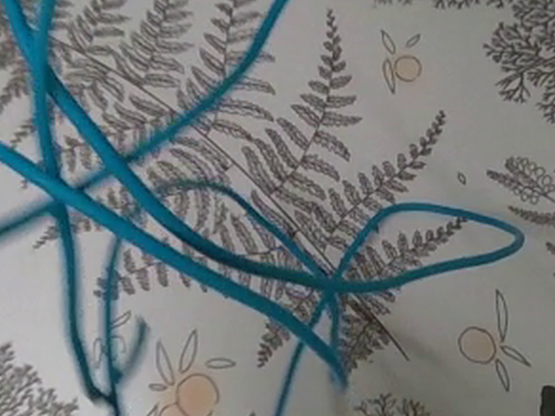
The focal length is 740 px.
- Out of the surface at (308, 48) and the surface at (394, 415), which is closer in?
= surface at (394, 415)
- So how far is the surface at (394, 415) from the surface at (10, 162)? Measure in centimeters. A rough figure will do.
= 12
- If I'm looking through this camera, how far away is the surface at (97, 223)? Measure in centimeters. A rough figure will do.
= 20
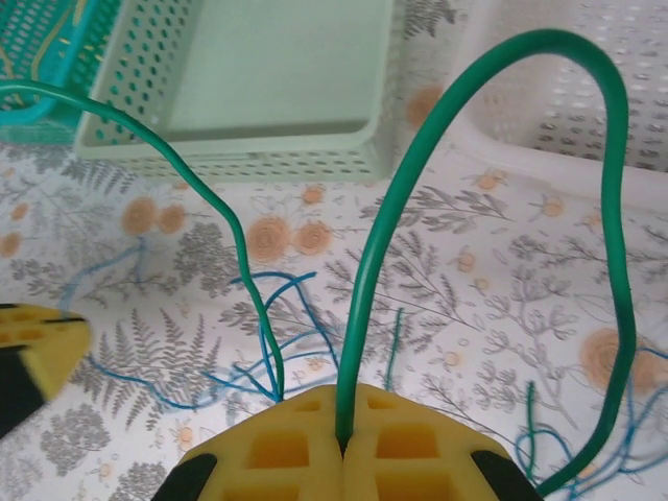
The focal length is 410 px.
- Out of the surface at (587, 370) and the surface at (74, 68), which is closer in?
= surface at (587, 370)
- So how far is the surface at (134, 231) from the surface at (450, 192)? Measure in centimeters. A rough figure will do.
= 30
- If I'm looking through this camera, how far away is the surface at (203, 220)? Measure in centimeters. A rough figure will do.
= 37
